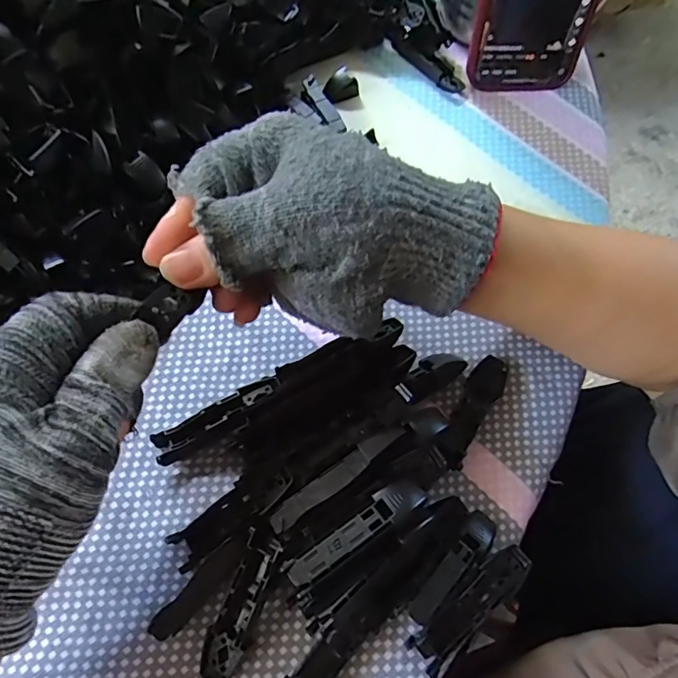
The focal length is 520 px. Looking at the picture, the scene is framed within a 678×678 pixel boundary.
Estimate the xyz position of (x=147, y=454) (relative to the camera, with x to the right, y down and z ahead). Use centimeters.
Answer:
(-9.8, 5.9, 26.4)

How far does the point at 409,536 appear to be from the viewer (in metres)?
0.222

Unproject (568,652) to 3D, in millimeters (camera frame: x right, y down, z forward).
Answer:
(117, 160, 257)

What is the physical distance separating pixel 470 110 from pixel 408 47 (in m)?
0.065

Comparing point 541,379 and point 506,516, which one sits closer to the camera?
point 506,516

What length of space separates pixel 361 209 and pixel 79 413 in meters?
0.120

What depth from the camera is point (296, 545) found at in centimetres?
22.3

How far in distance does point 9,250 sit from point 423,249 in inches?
7.92

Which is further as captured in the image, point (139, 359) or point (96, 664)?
point (96, 664)

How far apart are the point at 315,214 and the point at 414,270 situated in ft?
0.160

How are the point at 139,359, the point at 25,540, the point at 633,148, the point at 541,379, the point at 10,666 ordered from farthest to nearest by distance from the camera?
the point at 633,148 > the point at 541,379 > the point at 10,666 > the point at 139,359 > the point at 25,540

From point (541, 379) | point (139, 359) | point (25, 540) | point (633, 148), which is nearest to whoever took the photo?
point (25, 540)

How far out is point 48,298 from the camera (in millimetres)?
190

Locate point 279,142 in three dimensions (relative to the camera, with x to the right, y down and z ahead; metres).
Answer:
(-0.023, -0.077, 0.211)

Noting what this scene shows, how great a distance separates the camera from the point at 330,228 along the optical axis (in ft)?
0.636

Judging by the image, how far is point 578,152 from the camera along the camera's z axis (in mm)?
365

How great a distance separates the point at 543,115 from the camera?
37.9cm

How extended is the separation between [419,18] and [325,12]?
6.6cm

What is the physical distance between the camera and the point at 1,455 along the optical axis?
0.498 ft

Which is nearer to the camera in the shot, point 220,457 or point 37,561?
point 37,561

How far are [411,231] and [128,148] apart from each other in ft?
0.593

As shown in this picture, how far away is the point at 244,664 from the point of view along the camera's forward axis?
0.226 meters

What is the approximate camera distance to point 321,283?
20.8 cm
